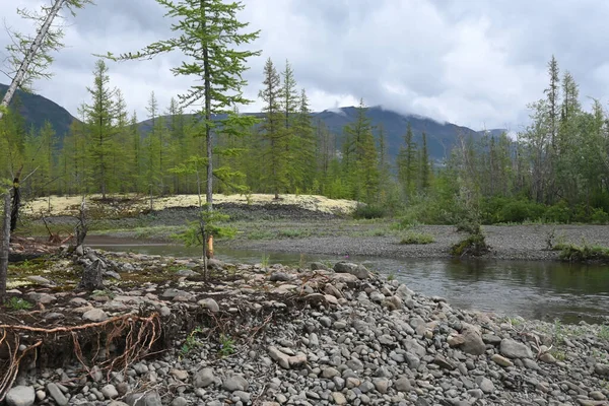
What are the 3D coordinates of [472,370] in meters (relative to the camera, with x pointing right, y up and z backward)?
(2.10, -2.10, -5.59)

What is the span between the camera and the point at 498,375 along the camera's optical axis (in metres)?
5.55

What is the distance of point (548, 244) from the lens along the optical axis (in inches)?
813

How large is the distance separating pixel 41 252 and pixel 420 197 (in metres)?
37.1

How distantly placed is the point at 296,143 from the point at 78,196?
86.4 feet

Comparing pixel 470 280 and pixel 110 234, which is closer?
pixel 470 280

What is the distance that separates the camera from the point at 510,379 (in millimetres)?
5477

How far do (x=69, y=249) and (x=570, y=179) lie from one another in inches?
1381

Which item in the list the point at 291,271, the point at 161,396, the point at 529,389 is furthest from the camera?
the point at 291,271

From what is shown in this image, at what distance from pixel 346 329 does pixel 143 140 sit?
59516 millimetres

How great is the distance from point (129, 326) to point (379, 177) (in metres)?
49.5

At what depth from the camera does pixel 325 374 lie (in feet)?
16.1

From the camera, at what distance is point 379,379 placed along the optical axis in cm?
494

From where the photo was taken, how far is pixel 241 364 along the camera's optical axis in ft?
15.7

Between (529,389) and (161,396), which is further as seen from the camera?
(529,389)

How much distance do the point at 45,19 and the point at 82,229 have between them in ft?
12.5

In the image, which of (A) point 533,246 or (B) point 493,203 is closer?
(A) point 533,246

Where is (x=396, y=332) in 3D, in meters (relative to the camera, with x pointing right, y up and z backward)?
(1.26, -1.77, -6.11)

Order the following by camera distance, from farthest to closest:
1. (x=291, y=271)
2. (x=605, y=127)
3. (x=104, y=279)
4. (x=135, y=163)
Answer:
1. (x=135, y=163)
2. (x=605, y=127)
3. (x=291, y=271)
4. (x=104, y=279)

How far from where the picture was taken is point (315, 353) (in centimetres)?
529

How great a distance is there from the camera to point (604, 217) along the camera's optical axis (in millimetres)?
30703

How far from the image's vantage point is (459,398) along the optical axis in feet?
15.9

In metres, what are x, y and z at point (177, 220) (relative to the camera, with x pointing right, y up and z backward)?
(-12.05, -1.68, -42.28)
